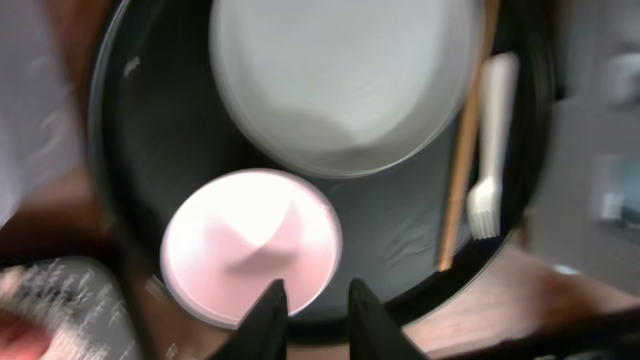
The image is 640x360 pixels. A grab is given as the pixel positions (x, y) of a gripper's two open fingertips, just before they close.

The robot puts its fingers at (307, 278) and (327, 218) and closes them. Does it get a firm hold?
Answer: No

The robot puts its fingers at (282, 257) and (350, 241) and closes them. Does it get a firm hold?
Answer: Yes

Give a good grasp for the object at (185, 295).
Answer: [[150, 261], [222, 241]]

